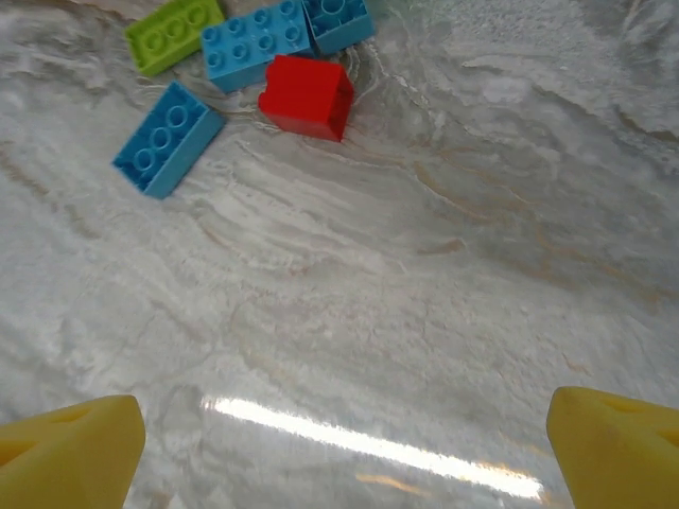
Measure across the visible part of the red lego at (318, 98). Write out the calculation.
Real span: about 4.8 cm
Endpoints: (266, 86), (351, 106)
Span in pixels = sqrt((351 - 266)^2 + (106 - 86)^2) = 87 px
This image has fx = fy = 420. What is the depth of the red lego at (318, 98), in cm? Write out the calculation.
Distance from the camera = focal length * real span / span in pixels = 420 * 4.8 / 87 = 23.2 cm
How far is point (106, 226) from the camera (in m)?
0.272
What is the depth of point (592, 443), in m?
0.079
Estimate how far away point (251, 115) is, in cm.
25.4
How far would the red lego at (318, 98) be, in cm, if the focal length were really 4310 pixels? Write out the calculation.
Distance from the camera = focal length * real span / span in pixels = 4310 * 4.8 / 87 = 237.8 cm
